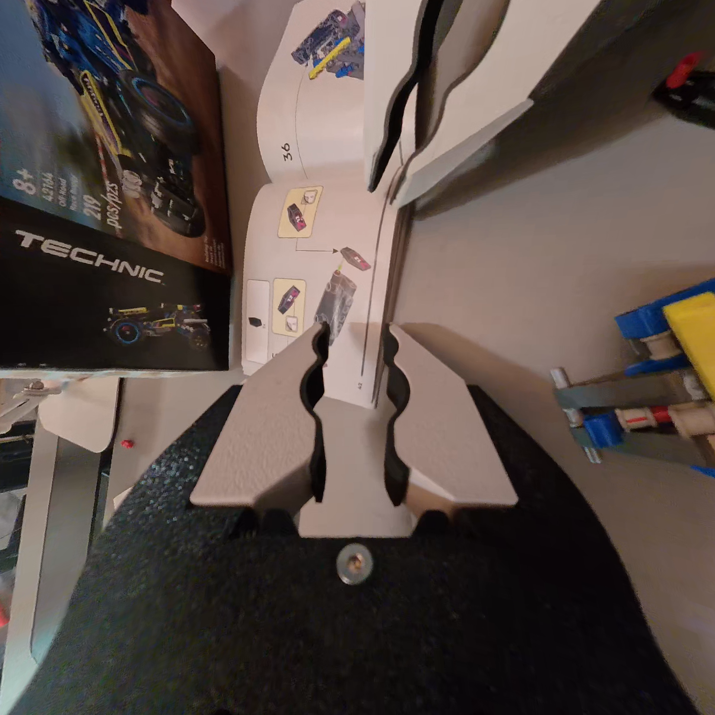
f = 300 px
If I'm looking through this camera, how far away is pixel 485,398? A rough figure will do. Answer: roughly 9 cm
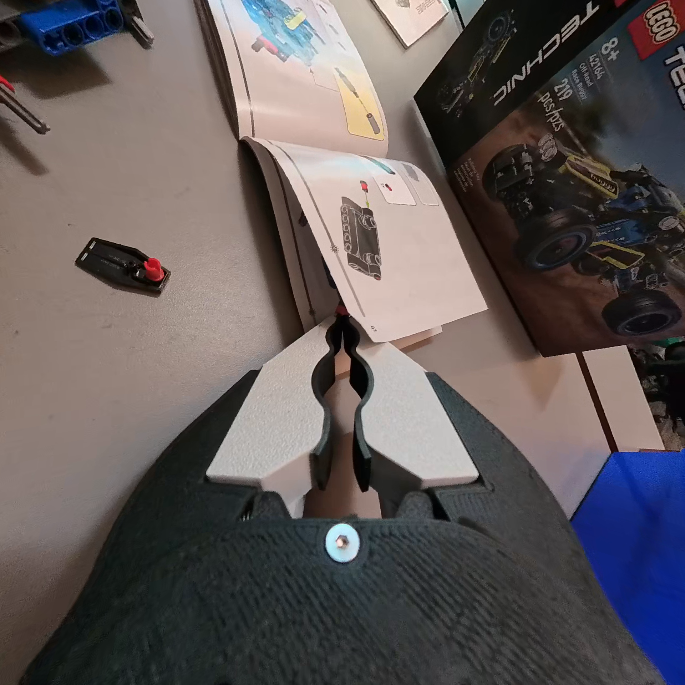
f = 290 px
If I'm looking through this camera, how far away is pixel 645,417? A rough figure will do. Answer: roughly 39 cm
